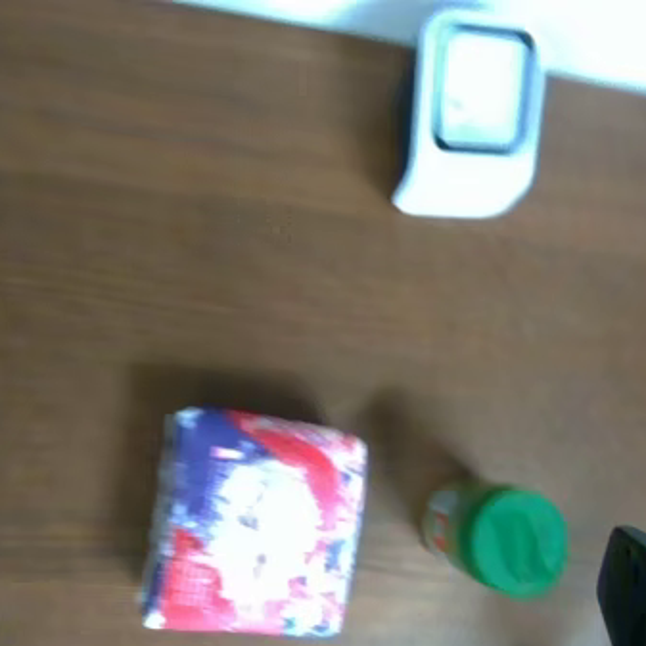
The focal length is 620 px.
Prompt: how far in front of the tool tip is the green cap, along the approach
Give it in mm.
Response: 228 millimeters

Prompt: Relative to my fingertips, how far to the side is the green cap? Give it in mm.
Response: 135 millimeters to the right

